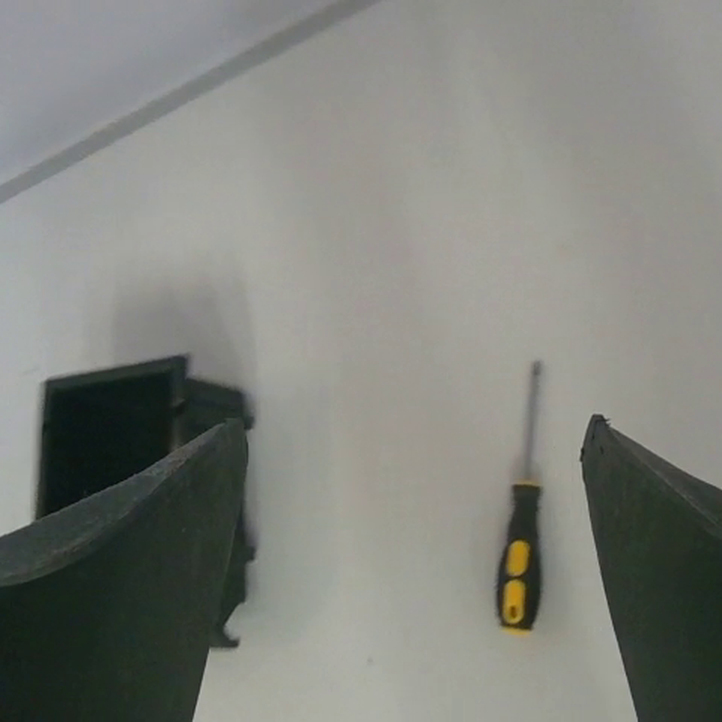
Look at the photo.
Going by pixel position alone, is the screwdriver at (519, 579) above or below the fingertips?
below
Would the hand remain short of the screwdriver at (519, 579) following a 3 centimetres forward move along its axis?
yes
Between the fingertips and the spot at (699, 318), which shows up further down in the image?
the fingertips
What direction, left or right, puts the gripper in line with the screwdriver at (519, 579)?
right
